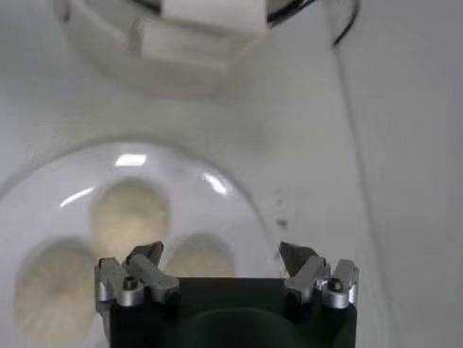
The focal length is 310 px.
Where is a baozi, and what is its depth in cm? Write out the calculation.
Location: (129, 214)
Edge pixels: (91, 235), (165, 198)
Apparent size = sqrt((165 - 91)^2 + (235 - 198)^2) = 83 px
True size ≈ 8.9 cm
Depth = focal length * true size / apparent size = 310 * 8.9 / 83 = 33.2 cm
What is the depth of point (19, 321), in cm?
27.0
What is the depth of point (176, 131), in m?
0.409
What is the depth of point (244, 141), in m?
0.439
